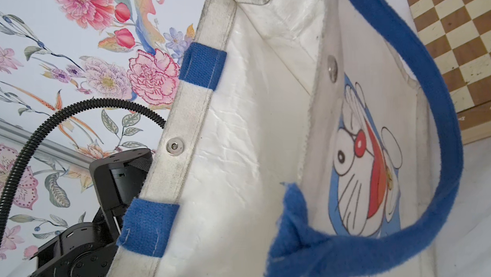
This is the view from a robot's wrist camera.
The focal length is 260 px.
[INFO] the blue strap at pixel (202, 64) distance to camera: 0.246 m
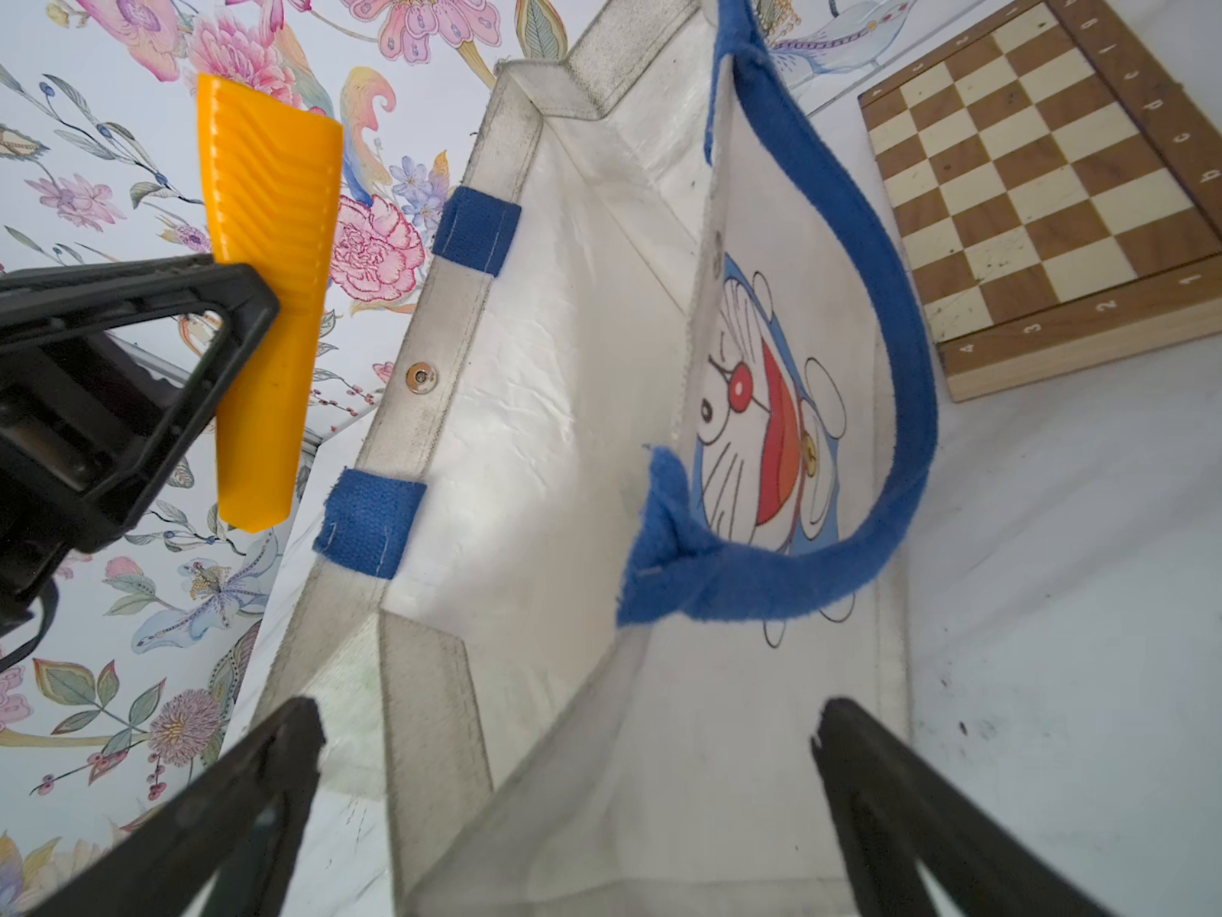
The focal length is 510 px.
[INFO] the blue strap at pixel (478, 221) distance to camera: 0.260 m
